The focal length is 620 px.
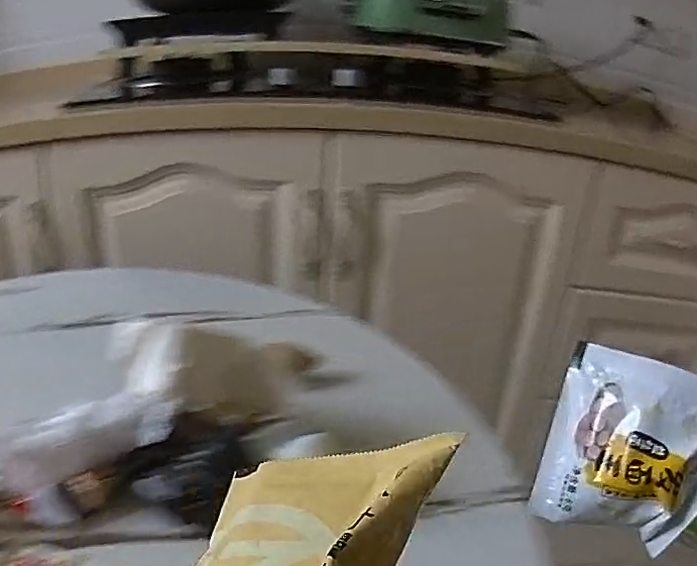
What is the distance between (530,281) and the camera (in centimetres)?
105.0

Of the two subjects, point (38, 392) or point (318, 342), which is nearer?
point (38, 392)

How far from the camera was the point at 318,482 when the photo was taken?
0.478 feet

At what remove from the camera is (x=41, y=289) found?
1.729 feet

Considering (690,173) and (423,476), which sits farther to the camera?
(690,173)

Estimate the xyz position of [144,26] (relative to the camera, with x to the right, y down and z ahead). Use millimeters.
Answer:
(-312, -431, 939)

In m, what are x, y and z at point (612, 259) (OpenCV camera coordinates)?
(0.455, -0.059, 1.043)

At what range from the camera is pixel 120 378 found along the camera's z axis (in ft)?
1.337

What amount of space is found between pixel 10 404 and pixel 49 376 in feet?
0.120

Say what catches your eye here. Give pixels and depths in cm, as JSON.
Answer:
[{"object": "yellow packet", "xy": [312, 527], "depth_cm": 13.2}, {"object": "white packet", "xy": [624, 446], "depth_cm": 20.3}]

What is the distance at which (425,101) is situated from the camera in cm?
97.9

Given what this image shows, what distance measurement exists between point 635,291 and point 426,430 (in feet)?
2.782

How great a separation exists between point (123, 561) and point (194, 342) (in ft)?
0.406

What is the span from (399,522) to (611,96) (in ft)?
5.137

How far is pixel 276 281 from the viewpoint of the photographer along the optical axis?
1.010 m

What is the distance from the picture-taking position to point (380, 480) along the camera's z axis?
5.37 inches

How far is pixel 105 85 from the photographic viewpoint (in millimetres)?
1115
